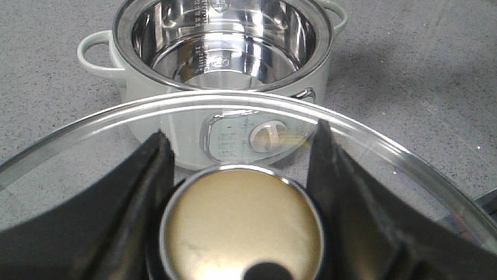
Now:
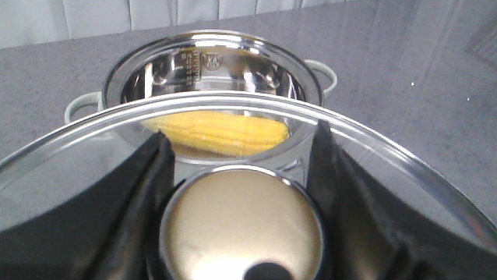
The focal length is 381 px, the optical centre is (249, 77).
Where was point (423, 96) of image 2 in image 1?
[434, 37]
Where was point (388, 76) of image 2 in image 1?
[399, 18]
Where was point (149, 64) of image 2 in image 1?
[158, 5]
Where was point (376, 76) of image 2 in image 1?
[387, 18]
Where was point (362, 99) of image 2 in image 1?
[372, 41]
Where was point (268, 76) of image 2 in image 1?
[276, 19]
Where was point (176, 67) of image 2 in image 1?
[185, 11]
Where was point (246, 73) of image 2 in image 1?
[254, 16]
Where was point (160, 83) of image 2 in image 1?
[169, 25]
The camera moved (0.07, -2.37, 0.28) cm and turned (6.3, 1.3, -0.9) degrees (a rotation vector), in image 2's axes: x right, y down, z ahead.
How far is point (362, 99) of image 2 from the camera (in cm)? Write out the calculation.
Match in image 1: (372, 41)
Lens distortion: small
With the camera's turn undone = (372, 41) rotated by (-6.3, -1.3, 0.9) degrees = (362, 85)
Disparity in y = 85 - 99 = -14 px
Pixels from centre = 85 - 77 = 8 px
Depth = (focal length * move down - pixels from centre * move ahead) / disparity = (381 * (-2.37) - 8 * 0.28) / (-14) = (-902.97 - 2.24) / (-14) = -905.21 / (-14) = 64.7 cm
